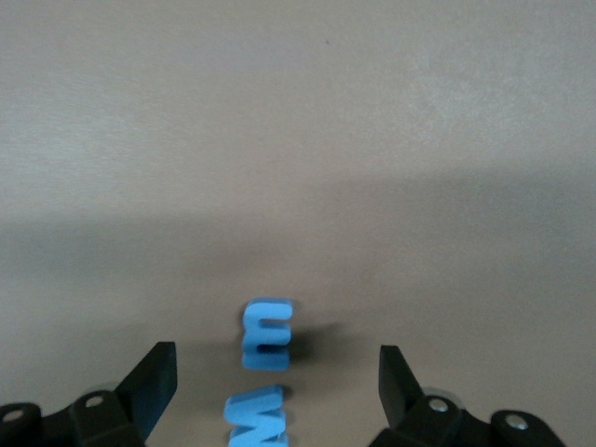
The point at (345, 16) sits 16.3 centimeters from the camera.
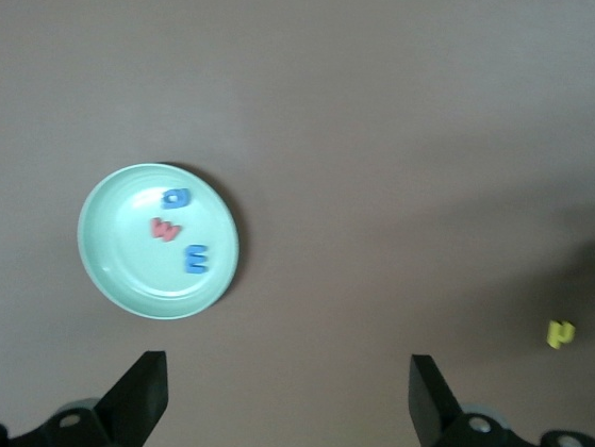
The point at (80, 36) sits 49.6 centimeters from the camera.
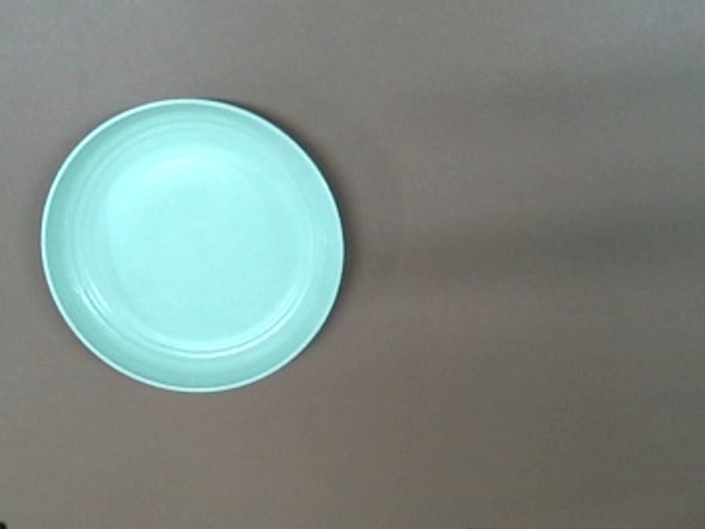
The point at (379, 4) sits 49.3 centimeters from the camera.
